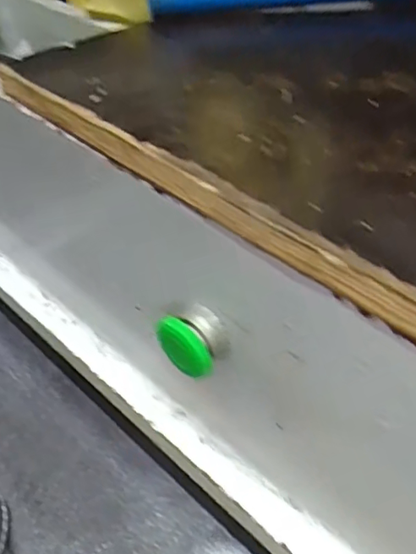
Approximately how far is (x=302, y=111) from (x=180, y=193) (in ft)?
0.279

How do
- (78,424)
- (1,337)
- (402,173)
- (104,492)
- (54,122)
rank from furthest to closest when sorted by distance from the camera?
(1,337) → (78,424) → (104,492) → (54,122) → (402,173)

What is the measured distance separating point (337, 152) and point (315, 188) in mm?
28

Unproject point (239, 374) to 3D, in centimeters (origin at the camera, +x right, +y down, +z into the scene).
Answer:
(2.3, 7.1, 39.7)

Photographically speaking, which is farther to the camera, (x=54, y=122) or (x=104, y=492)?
(x=104, y=492)

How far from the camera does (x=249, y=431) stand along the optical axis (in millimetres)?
378

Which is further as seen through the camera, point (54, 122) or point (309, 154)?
point (54, 122)

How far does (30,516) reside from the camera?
17.84 inches

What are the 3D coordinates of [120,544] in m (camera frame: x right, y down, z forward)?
(-0.071, 0.216, 0.432)

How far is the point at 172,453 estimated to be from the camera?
1.315 feet

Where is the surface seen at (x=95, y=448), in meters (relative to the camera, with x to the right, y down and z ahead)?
(-0.104, 0.160, 0.505)

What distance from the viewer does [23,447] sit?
0.506m

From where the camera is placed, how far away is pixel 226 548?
422 millimetres

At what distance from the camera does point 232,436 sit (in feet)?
1.263

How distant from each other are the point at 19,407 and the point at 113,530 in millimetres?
169

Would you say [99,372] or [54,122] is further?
[99,372]

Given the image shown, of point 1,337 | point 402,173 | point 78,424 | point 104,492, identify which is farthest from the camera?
point 1,337

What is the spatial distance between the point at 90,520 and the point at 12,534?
63 millimetres

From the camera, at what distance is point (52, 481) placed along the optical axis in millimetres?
477

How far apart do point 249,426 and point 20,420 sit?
257 millimetres

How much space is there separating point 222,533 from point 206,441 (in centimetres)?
9.6

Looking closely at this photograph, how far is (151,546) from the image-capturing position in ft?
1.406

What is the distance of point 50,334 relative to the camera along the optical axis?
0.486m
